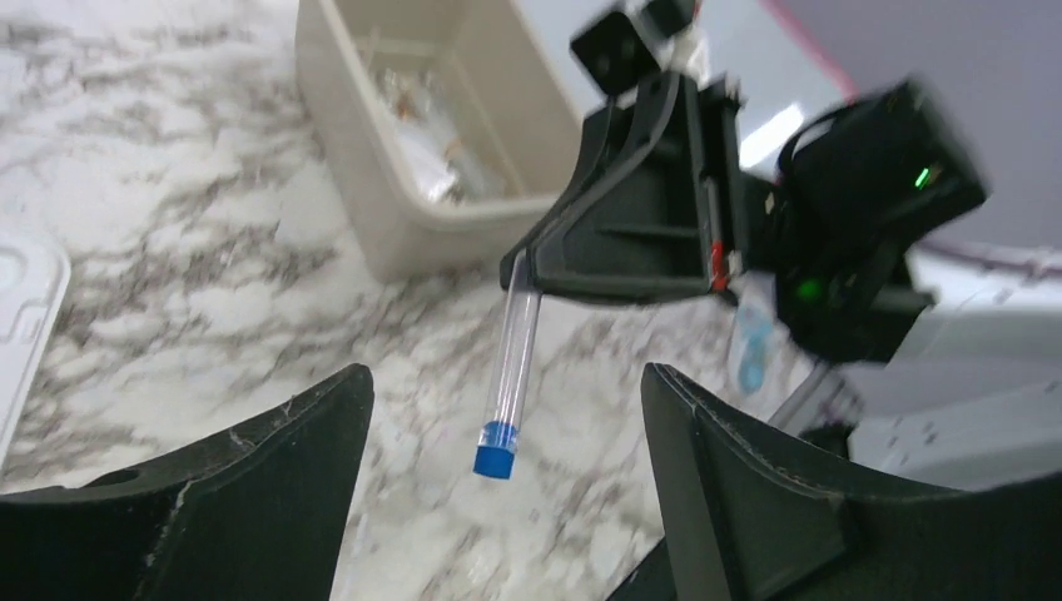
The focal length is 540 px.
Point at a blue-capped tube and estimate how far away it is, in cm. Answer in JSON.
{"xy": [499, 435], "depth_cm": 17.0}
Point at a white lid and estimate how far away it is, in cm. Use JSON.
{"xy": [34, 262], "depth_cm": 34.8}
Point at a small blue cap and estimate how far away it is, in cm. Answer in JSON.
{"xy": [492, 466], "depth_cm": 17.0}
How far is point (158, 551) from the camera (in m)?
0.06
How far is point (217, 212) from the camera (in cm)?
43.8
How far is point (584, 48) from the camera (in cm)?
28.2
